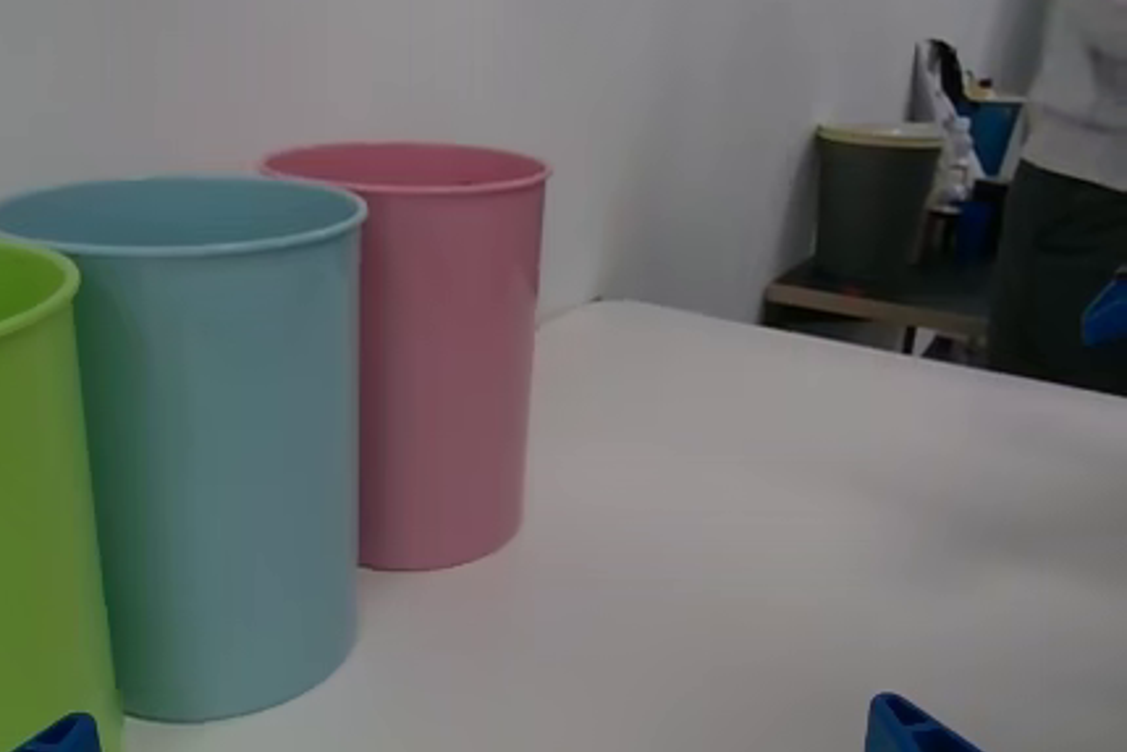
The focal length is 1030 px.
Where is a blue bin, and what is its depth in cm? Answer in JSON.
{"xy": [221, 360], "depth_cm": 40.6}
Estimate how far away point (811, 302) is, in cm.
166.9
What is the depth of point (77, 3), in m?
0.525
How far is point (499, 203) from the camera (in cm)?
52.7
